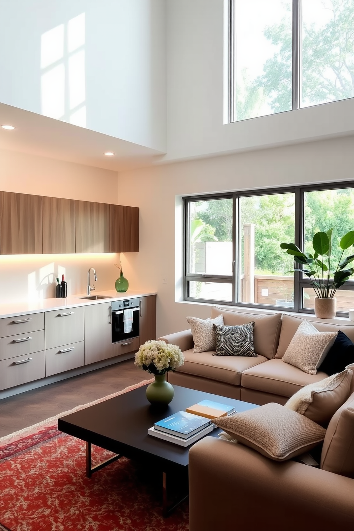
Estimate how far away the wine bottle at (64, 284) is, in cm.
519.5
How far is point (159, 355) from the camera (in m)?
2.639
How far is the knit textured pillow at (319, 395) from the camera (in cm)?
179.0
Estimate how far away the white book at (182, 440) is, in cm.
229.9
